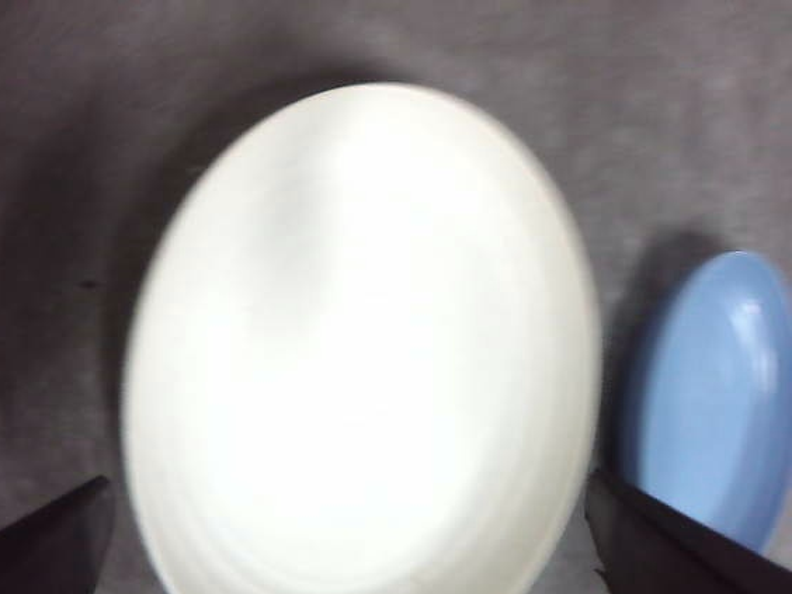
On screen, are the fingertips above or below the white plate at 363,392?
Below

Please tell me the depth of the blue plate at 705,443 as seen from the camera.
387 millimetres

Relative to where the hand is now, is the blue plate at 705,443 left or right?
Right

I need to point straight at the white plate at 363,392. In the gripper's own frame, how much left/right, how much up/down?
3 millimetres to the right, then 31 millimetres down

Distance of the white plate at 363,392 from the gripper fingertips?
113 millimetres

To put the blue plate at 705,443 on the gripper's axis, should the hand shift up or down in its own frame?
Down

